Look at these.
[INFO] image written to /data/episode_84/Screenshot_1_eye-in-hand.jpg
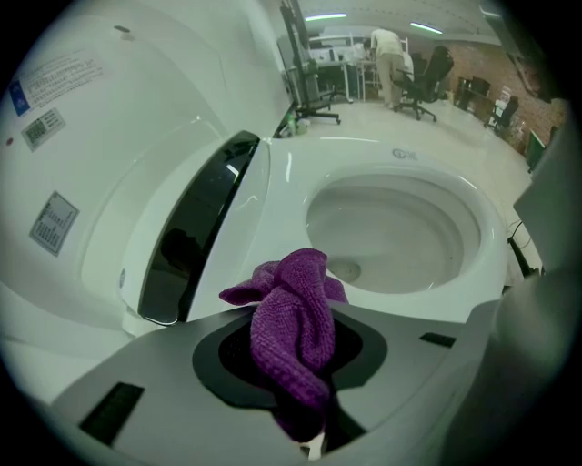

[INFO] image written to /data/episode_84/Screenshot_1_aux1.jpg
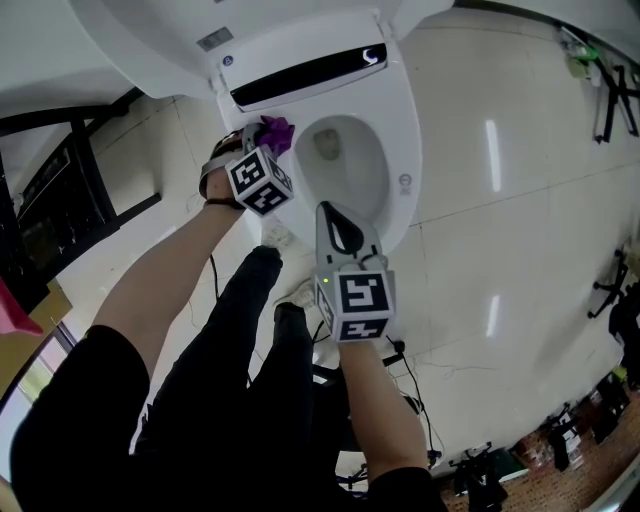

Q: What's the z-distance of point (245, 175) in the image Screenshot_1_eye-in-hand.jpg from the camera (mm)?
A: about 172 mm
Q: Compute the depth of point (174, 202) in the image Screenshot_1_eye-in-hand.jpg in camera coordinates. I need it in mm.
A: about 125 mm
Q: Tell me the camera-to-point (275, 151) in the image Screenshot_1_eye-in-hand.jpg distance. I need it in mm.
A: about 231 mm
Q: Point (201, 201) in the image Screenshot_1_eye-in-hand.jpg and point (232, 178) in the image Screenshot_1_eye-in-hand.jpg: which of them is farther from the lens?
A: point (232, 178) in the image Screenshot_1_eye-in-hand.jpg
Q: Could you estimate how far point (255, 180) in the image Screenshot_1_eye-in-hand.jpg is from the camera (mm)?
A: about 182 mm
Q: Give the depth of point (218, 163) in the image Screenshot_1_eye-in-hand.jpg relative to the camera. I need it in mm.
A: about 159 mm
